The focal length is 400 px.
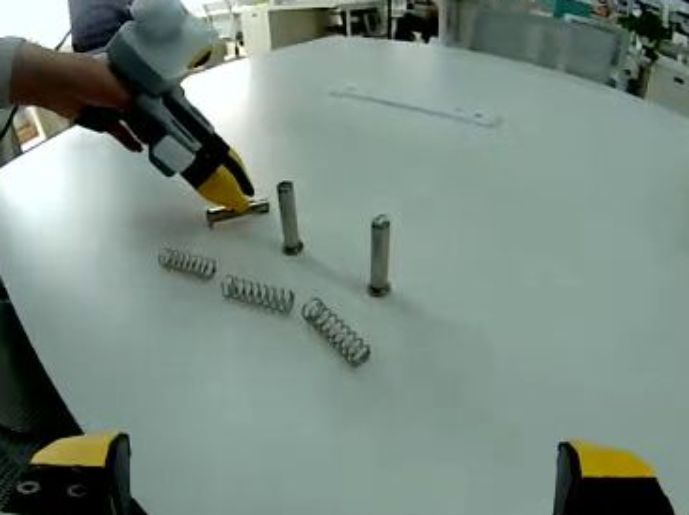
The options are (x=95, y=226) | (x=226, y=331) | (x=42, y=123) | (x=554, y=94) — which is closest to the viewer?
(x=226, y=331)

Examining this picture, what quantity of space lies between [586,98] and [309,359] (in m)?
0.81

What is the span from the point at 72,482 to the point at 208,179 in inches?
10.74

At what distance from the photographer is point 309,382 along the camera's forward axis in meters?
0.22

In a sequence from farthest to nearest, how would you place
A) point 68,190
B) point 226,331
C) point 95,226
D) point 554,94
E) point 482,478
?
1. point 554,94
2. point 68,190
3. point 95,226
4. point 226,331
5. point 482,478

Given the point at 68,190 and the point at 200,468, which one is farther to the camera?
the point at 68,190

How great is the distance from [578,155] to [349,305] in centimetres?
40.4

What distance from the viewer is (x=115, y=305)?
10.56 inches

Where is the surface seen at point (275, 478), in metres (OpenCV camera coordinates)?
(-0.033, 0.110, 0.175)

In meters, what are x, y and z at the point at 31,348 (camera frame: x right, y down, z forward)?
(-0.246, 0.073, 0.237)

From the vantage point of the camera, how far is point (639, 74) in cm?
233.0

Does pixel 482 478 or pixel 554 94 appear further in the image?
pixel 554 94

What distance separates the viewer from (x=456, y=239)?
0.32m

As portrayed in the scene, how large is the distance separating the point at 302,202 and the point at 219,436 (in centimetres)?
23.5

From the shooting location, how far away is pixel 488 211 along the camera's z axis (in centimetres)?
35.2

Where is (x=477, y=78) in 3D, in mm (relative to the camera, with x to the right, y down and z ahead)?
(283, -379, 751)

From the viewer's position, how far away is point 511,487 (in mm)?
163

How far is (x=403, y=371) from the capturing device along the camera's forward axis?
0.737 ft

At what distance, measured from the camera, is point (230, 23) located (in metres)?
3.64

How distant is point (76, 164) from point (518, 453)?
0.64 metres

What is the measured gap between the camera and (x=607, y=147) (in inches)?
19.14

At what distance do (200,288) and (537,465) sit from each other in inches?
9.90

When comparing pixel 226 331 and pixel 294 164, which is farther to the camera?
pixel 294 164
